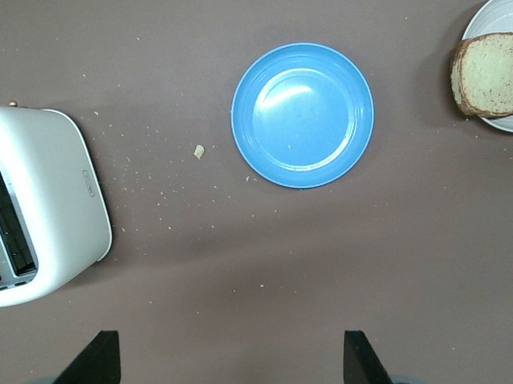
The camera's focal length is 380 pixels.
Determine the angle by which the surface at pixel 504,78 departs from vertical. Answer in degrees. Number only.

80

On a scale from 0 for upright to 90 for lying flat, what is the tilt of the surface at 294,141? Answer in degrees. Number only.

89

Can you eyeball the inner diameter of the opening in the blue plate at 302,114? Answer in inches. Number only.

7.1

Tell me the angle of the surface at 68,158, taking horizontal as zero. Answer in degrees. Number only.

89

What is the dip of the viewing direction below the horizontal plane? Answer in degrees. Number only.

82

